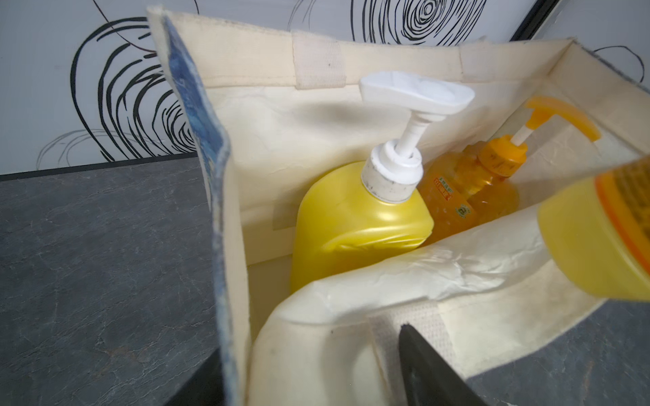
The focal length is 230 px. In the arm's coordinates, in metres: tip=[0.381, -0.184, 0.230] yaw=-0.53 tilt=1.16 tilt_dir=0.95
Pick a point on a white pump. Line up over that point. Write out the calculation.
White pump: at (434, 99)
Going straight down, the gripper lands at: (323, 334)
Error right in the image ≈ 0.039 m
Error up in the image ≈ 0.078 m
Image right, in the arm's axes = (cos(yaw), sin(yaw)) = (cos(-0.53), sin(-0.53)) = (0.863, -0.506)
Image up, in the arm's axes = (-sin(yaw), cos(yaw)) = (0.506, 0.863)
Move = error right × image right + error up × image up = 0.039 × (0.863, -0.506) + 0.078 × (0.506, 0.863) = (0.073, 0.048) m
Goal = tip + move = (0.381, -0.184) + (0.073, 0.048) = (0.454, -0.136) m
Distance to move = √(0.073² + 0.048²) = 0.087 m
Lined up before moving (within 0.02 m)? 0.087 ≥ 0.02, so no
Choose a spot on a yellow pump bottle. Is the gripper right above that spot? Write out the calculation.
Yellow pump bottle: at (364, 219)
Going straight down, the gripper lands at: (323, 334)
Error right in the image ≈ 0.030 m
Error up in the image ≈ 0.067 m
Image right, in the arm's axes = (cos(yaw), sin(yaw)) = (cos(-0.53), sin(-0.53)) = (0.863, -0.506)
Image up, in the arm's axes = (-sin(yaw), cos(yaw)) = (0.506, 0.863)
Move = error right × image right + error up × image up = 0.030 × (0.863, -0.506) + 0.067 × (0.506, 0.863) = (0.060, 0.043) m
Goal = tip + move = (0.381, -0.184) + (0.060, 0.043) = (0.441, -0.141) m
Distance to move = √(0.060² + 0.043²) = 0.074 m
Lined up (within 0.02 m)? 0.074 ≥ 0.02, so no
